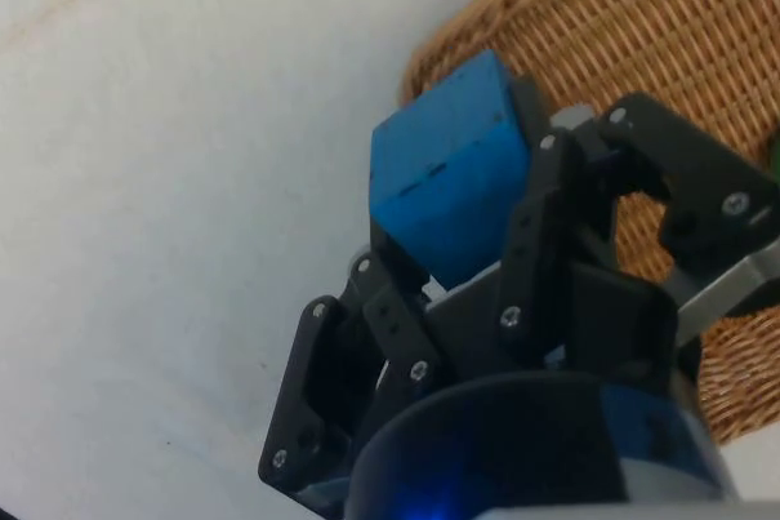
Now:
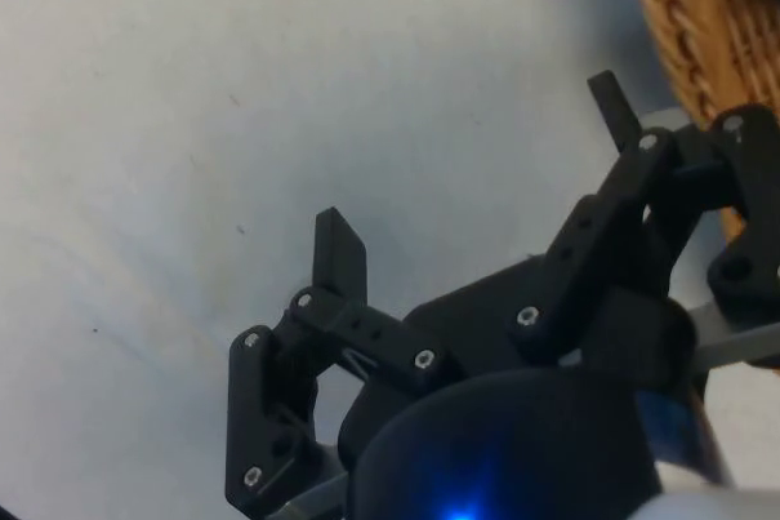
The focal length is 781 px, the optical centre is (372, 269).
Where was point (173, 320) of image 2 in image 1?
[223, 430]
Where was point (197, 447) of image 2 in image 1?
out of view
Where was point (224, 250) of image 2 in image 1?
[252, 379]
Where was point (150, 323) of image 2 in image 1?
[206, 433]
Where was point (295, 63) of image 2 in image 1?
[281, 256]
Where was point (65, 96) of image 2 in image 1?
[129, 292]
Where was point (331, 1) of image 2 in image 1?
[299, 217]
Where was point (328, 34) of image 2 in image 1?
[300, 236]
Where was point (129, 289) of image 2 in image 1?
[188, 412]
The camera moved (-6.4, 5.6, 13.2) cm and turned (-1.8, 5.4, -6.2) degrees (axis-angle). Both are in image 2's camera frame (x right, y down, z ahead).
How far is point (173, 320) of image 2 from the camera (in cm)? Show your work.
Match in image 1: (223, 430)
Lens distortion: small
Without the rotation = (223, 430) rotated by (1.8, -5.4, 6.2) degrees = (131, 387)
Shift in y = 387 - 320 = 67 px
Pixels from centre = 387 - 269 = 118 px
Depth = (focal length × move down - pixels from centre × move ahead) / shift = (781 × 5.6 - 118 × 13.2) / 67 = (4373.6 - 1557.6) / 67 = 2816 / 67 = 42.0 cm
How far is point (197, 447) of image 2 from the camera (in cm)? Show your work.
Match in image 1: out of view, so can't triangulate
Depth by eye ≈ 49.5 cm
